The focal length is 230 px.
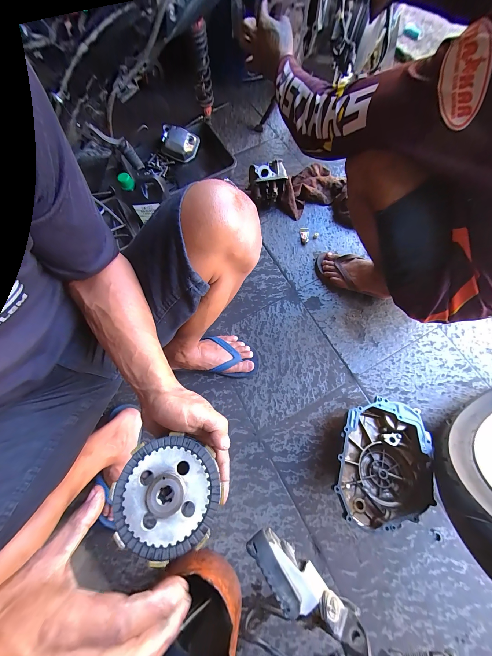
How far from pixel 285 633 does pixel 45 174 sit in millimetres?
852

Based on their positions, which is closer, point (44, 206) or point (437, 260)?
point (44, 206)

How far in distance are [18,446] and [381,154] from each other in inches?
26.03

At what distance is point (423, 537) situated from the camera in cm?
53.1

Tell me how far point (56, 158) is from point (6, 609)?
13.39 inches

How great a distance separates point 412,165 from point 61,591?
0.58 m

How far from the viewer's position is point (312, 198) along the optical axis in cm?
81.0

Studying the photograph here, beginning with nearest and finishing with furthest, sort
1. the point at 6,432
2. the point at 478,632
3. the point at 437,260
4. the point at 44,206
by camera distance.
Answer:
the point at 44,206, the point at 6,432, the point at 437,260, the point at 478,632

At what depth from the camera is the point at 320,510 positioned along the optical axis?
0.55m

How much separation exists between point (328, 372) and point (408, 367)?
218 mm

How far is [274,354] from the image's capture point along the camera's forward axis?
66.4 cm

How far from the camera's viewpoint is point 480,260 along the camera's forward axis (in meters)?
0.39

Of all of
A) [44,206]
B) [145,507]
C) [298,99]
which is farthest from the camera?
[298,99]

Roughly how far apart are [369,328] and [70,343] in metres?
0.70

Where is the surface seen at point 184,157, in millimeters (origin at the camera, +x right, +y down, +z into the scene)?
(-219, -613, 844)

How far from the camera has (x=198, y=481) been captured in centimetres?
25.3

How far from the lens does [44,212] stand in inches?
8.00

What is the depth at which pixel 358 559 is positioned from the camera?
1.712 ft

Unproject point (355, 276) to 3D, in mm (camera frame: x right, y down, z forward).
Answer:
(314, -149, 673)

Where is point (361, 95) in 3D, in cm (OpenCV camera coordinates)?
(15.6, -31.4, 31.7)

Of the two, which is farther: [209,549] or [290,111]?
[209,549]

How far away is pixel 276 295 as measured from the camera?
716 millimetres
